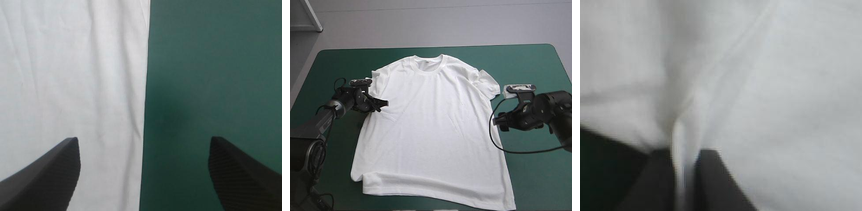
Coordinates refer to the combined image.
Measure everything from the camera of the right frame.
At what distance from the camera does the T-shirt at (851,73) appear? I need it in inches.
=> 5.5
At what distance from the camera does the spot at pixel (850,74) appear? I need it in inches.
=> 5.5
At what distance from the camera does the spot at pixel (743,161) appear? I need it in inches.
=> 5.2
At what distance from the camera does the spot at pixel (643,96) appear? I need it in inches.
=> 5.1
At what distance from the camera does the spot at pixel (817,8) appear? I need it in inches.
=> 5.5
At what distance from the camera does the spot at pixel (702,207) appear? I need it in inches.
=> 3.8
